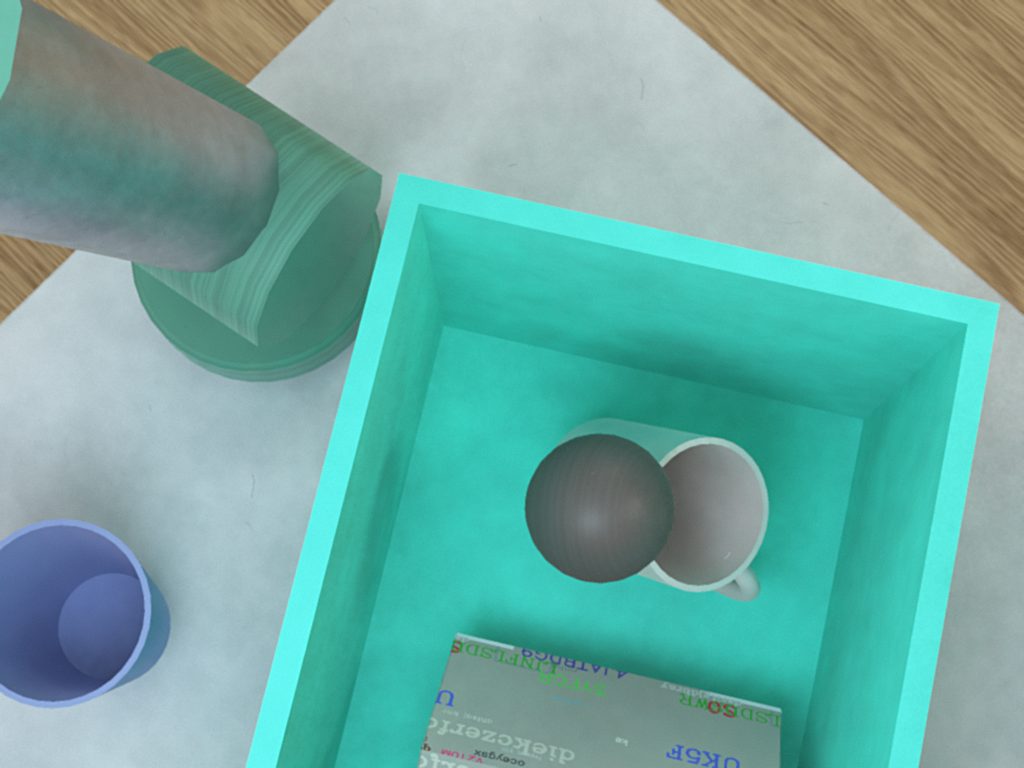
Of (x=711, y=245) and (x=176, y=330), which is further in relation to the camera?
(x=176, y=330)

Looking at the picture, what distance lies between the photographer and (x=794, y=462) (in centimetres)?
89.5

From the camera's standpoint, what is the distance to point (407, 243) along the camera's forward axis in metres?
0.697

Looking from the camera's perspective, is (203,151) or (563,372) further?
(563,372)

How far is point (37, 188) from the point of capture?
20.91 inches

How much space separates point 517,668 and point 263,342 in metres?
0.205

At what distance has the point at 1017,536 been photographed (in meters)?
0.889

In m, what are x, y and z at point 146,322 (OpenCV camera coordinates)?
(-0.205, -0.034, 0.918)

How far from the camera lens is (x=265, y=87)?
946 mm

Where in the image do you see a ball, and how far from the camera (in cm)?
[599, 508], 70.0 cm

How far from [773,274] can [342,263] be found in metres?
0.247

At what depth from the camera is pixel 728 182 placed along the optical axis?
932mm

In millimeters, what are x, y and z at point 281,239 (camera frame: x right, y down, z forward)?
(-105, -66, 751)

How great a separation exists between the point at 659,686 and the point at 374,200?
28.3 centimetres

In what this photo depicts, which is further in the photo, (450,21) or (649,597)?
(450,21)

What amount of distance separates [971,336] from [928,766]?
28.5 cm

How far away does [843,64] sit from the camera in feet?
5.497

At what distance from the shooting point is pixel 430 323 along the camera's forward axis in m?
0.846
